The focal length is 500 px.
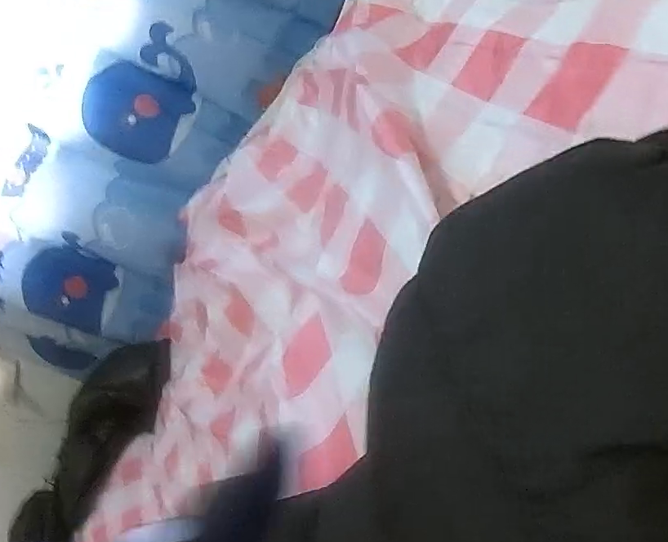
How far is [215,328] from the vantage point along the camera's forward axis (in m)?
0.70

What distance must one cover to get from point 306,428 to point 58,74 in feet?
2.50

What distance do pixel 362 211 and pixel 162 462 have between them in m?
0.64

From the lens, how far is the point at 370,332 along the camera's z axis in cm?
34.3

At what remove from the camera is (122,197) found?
88.3 cm

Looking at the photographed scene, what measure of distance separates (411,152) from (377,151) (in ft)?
0.20

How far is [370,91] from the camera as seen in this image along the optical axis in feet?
1.50

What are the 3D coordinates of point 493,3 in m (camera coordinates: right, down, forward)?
(0.113, -0.214, 0.345)

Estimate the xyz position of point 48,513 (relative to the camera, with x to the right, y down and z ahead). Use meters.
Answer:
(-0.630, 0.470, 0.845)

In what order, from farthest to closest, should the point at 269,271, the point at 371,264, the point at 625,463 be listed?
the point at 269,271 → the point at 371,264 → the point at 625,463

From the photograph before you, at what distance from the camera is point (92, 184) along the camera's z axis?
85.7cm

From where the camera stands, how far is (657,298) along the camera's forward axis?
0.296 ft

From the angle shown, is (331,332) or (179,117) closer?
(331,332)

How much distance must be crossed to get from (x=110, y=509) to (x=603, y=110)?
973mm

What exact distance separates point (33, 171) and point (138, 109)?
0.24m

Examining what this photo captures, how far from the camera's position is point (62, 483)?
2.859ft

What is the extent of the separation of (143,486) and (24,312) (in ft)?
1.42

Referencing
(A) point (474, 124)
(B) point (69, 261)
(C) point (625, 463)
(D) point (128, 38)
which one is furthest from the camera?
(B) point (69, 261)

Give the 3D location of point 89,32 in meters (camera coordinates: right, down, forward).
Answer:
(-0.445, -0.405, 0.732)

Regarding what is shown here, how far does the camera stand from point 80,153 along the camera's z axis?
82.8cm

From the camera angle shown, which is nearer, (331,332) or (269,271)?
(331,332)

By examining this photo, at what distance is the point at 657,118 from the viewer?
184 millimetres

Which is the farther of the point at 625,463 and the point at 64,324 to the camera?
the point at 64,324
